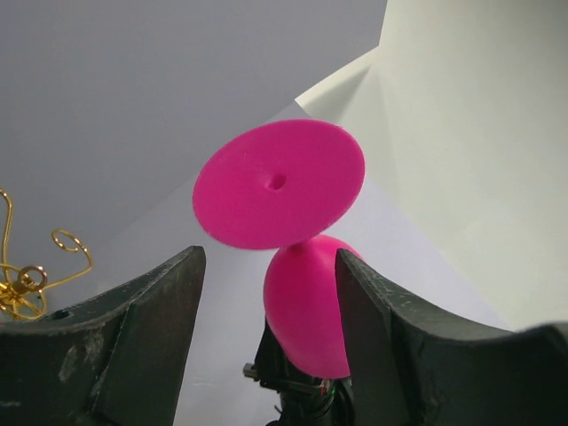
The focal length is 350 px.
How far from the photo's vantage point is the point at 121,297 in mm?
96

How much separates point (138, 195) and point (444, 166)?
2.808 feet

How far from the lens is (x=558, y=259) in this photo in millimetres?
903

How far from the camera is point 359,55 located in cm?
107.0

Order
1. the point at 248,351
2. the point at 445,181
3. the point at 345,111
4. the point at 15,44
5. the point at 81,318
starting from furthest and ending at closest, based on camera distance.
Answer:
the point at 345,111
the point at 445,181
the point at 248,351
the point at 15,44
the point at 81,318

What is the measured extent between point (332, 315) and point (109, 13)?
602 millimetres

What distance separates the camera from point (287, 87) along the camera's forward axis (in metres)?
0.964

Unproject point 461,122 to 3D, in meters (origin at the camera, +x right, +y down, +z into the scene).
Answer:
(0.537, -0.282, 1.041)

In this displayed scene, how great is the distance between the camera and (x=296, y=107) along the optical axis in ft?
3.384

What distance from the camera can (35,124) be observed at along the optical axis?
2.002 feet

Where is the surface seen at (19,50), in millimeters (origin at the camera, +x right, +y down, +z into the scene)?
(-395, -248, 516)

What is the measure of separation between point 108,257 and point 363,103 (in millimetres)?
874

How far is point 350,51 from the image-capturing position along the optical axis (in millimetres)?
1018

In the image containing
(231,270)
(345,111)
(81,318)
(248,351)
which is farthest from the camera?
(345,111)

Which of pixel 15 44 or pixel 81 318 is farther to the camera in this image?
pixel 15 44

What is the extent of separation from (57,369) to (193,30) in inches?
28.38

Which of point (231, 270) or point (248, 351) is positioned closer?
point (248, 351)

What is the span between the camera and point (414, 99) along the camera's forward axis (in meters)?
1.072

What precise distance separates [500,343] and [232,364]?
84.3 centimetres

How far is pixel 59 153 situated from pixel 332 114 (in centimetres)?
73.7

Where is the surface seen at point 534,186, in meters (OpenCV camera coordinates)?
(0.709, -0.080, 0.967)

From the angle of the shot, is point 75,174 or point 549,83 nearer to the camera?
point 75,174

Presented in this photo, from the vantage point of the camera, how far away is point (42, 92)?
1.900 feet
